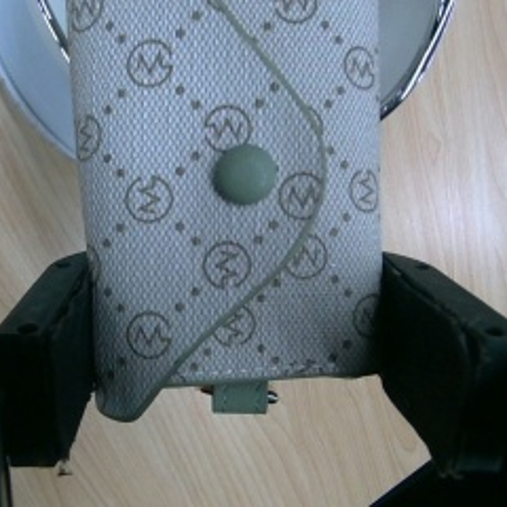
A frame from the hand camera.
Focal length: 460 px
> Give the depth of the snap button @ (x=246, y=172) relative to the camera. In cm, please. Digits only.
7.4
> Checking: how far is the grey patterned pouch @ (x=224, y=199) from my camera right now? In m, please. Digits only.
0.076
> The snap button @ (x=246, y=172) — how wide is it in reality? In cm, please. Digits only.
1.0
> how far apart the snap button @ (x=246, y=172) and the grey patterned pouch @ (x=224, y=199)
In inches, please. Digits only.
0.2
